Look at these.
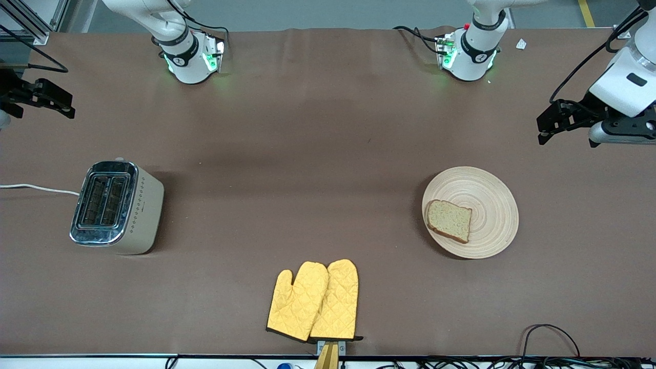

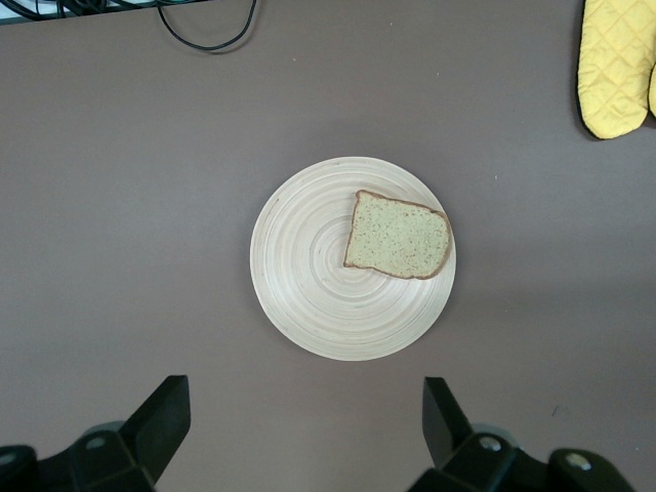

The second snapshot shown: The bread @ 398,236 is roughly 14.2 cm across.
